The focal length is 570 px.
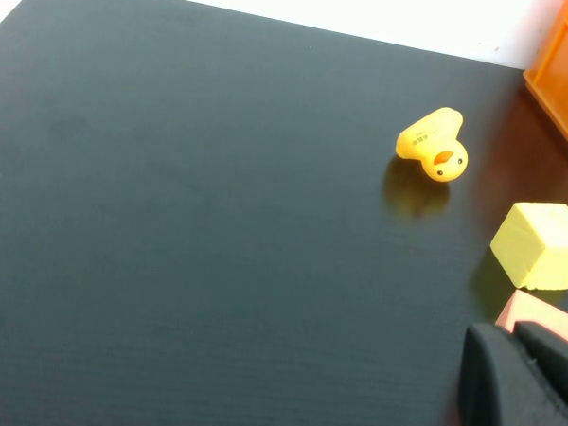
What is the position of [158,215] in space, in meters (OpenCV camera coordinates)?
(-0.069, 0.001, 0.314)

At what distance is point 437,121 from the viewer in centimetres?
38.8

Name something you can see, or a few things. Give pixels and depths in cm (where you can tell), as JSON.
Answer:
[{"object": "holder", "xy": [564, 80], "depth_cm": 50.5}, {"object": "orange-pink cube", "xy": [545, 319]}]

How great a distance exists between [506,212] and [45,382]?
0.303 metres

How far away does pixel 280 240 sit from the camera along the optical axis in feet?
1.048

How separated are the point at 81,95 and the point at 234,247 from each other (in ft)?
0.557

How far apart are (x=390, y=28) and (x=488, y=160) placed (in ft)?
0.660

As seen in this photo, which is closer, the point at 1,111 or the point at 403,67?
the point at 1,111

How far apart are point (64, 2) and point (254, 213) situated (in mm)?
298

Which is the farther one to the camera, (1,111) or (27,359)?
(1,111)

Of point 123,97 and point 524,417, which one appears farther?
point 123,97

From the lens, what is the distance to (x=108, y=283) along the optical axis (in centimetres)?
27.1

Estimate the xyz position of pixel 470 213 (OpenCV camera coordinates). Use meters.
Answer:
(0.123, 0.000, 0.380)

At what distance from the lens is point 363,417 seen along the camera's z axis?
0.803ft

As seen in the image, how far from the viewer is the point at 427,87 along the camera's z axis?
0.520 m

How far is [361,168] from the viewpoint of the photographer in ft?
1.294

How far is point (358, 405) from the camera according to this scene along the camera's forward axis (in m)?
0.249

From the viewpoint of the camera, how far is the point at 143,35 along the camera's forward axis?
0.480 metres
